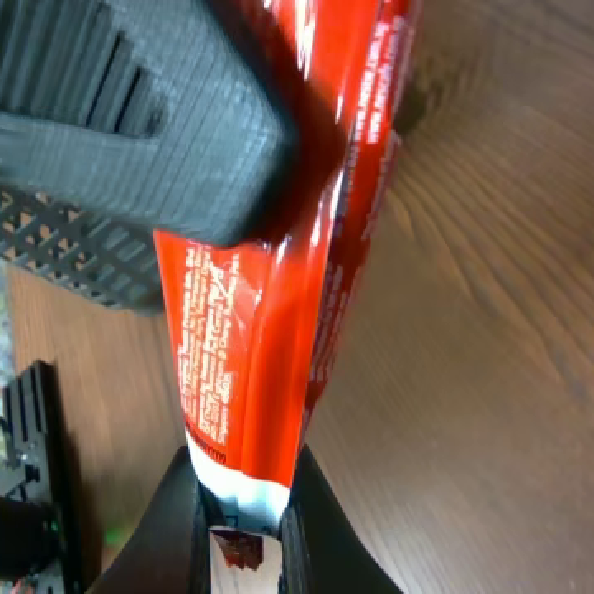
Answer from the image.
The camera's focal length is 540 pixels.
Query: side-to-side offset of the packet from fingertips
I need it in cm.
Result: 0.3cm to the right
Query: vertical offset of the packet from the tool axis in the gripper's own frame in cm?
Result: 4.5cm up
